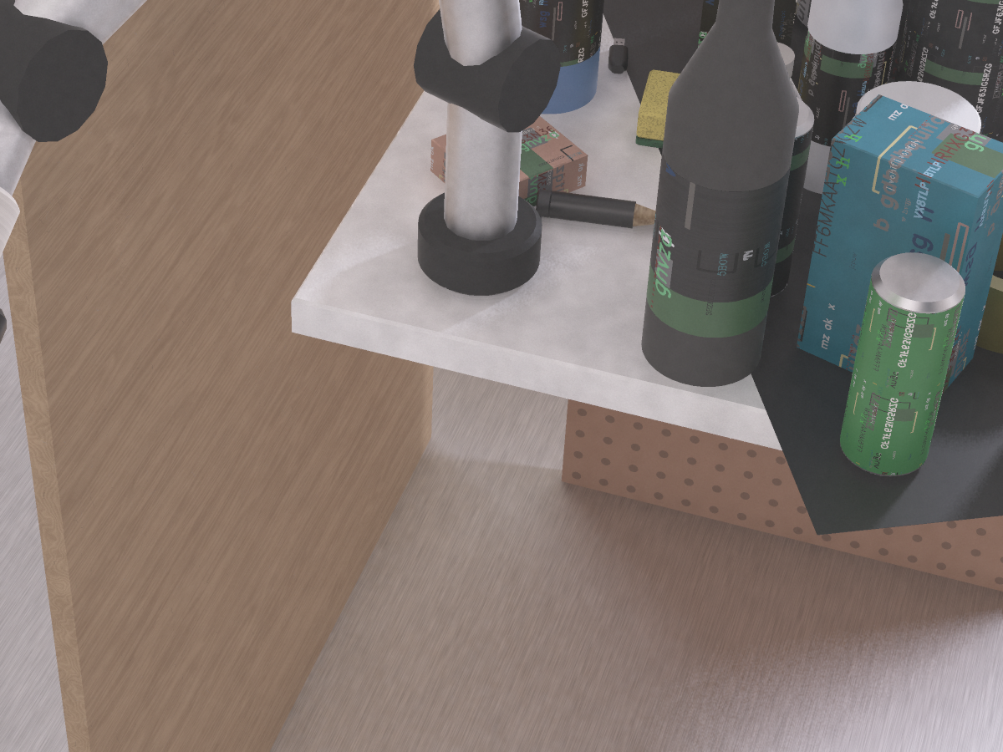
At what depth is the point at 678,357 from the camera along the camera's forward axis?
4.491 feet

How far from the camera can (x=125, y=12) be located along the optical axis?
1.132 metres

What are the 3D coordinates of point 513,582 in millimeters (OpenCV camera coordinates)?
(14, 234, 2514)

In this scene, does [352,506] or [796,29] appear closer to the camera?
[796,29]

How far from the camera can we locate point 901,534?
2.529 meters

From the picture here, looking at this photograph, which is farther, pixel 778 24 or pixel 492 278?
pixel 778 24

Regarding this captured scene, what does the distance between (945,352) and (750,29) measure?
215mm

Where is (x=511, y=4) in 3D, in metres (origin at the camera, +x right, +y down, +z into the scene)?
(0.006, -0.220, 1.312)

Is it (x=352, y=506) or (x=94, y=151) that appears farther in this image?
(x=352, y=506)

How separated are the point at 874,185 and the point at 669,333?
0.511 ft

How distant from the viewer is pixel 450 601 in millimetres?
2488

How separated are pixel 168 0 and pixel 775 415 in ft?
1.801

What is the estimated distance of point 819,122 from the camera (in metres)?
1.503

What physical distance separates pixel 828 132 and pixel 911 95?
7.4 cm

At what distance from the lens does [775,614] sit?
98.19 inches

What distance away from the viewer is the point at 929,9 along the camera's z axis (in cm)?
147.4

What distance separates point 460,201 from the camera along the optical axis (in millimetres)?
1409

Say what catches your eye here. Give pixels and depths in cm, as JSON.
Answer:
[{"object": "box", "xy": [899, 209], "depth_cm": 130.3}, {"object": "plug", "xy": [618, 57], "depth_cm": 163.7}]
